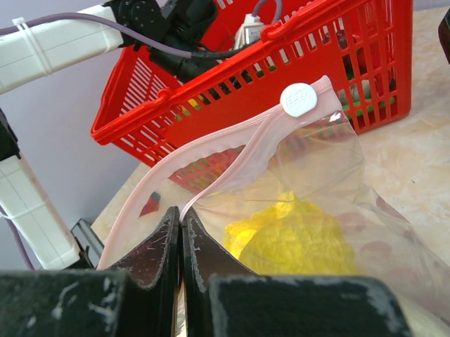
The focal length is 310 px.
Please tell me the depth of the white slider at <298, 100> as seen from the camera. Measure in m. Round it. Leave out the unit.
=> 0.14
